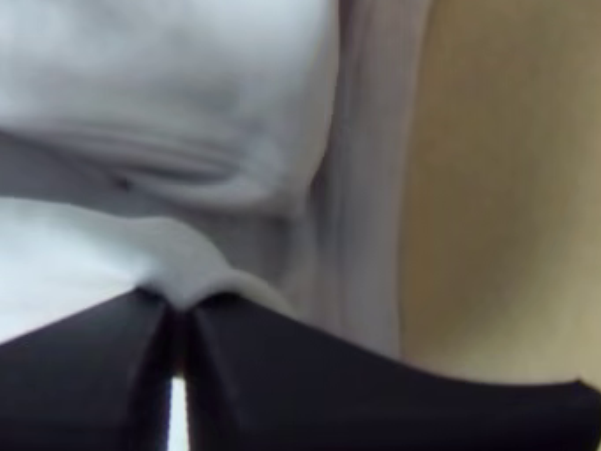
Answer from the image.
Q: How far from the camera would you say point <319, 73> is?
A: Approx. 16.5 centimetres
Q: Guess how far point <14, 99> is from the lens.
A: Approx. 17.2 centimetres
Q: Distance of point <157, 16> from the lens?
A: Approx. 16.7 centimetres
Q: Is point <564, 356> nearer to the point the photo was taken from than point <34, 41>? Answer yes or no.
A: No
